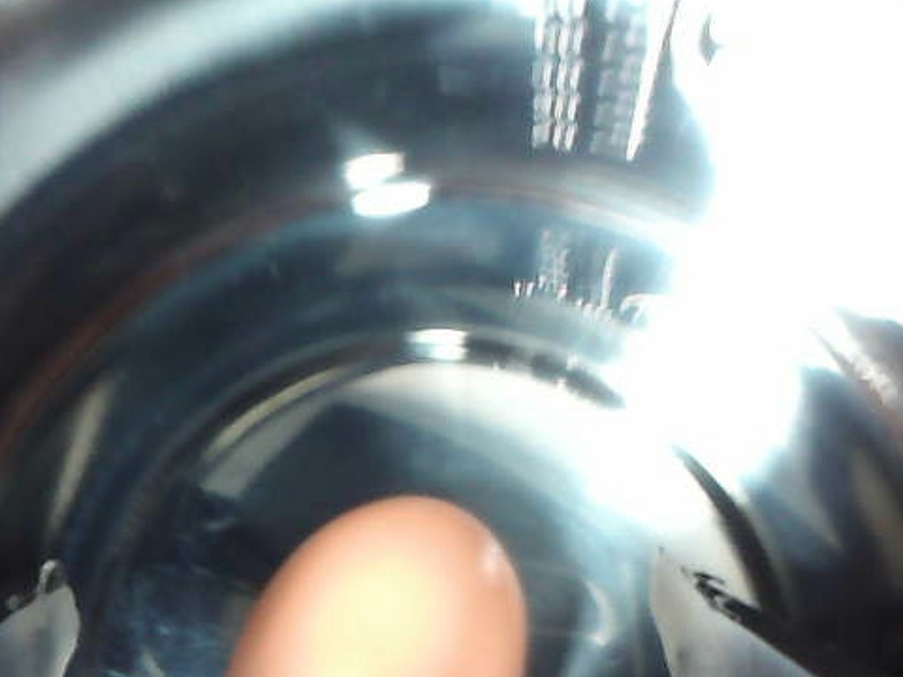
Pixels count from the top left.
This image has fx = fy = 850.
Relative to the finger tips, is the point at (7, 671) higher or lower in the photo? The point at (7, 671) is lower in the photo.
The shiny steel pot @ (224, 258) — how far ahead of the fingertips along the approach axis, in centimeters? Still 4.7 cm.
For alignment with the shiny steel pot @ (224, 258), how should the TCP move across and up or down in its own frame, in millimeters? Move the gripper 28 mm left and 43 mm up.
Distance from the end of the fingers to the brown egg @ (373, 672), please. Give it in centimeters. 2.2 cm, roughly.
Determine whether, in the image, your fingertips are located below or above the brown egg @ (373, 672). In the image, the fingertips are above the brown egg @ (373, 672).
